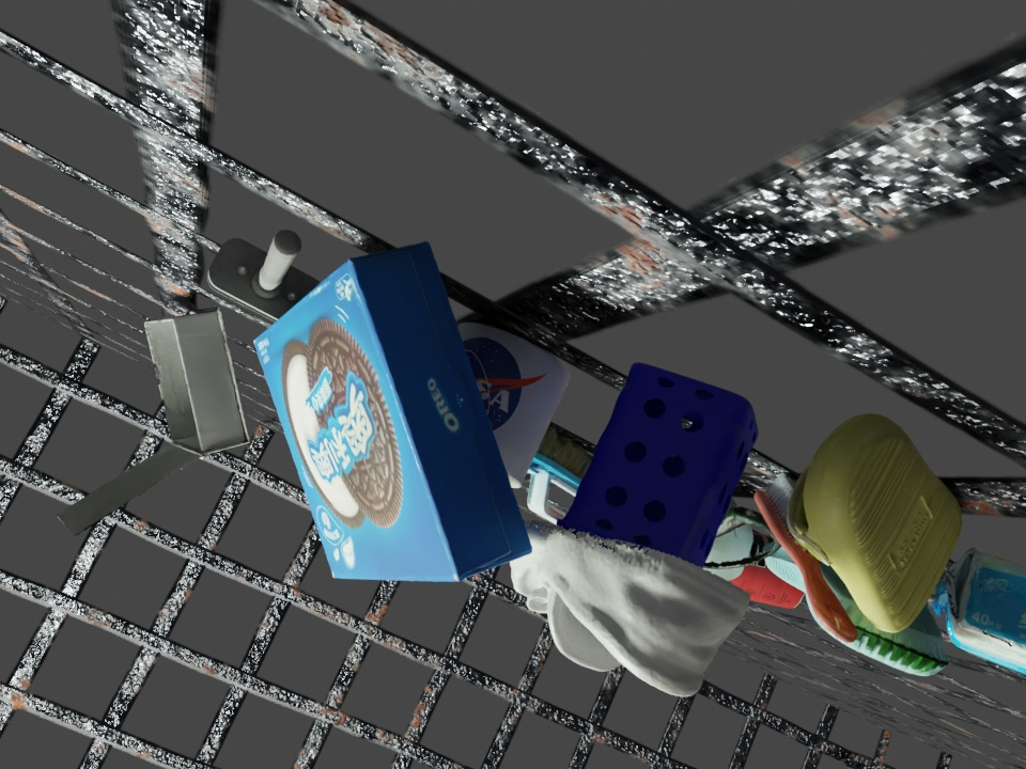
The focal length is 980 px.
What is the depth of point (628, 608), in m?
0.539
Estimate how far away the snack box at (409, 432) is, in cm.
66.1
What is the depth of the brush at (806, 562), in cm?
63.9
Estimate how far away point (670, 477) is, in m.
0.572
